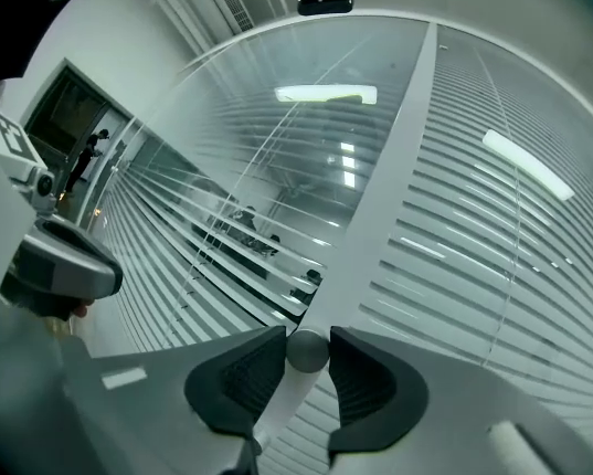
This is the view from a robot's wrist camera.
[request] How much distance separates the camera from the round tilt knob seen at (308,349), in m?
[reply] 0.108 m
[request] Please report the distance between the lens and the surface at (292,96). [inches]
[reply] 10.2 in
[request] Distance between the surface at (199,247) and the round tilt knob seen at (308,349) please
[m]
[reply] 0.189 m
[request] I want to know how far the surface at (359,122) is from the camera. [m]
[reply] 0.194 m
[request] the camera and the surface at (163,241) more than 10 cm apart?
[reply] Yes
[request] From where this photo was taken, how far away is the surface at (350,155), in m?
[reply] 0.182 m
